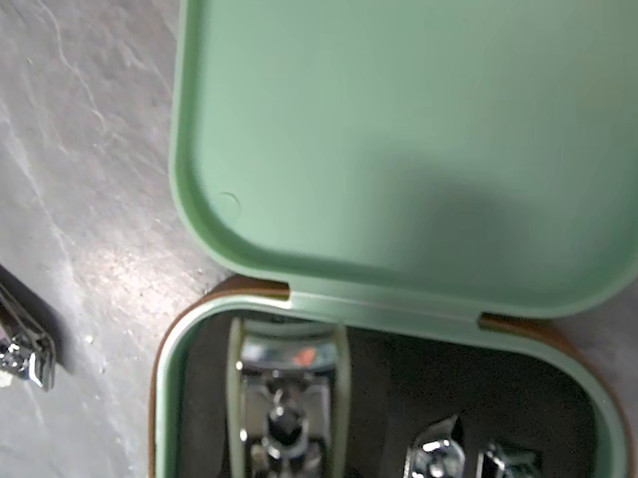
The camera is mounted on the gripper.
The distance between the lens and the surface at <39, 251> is 0.140 m.
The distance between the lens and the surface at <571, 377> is 0.123 m.
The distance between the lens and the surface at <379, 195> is 0.126 m.
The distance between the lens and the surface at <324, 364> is 0.084 m.
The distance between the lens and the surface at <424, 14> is 0.118 m.
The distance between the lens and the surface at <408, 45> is 0.120 m.
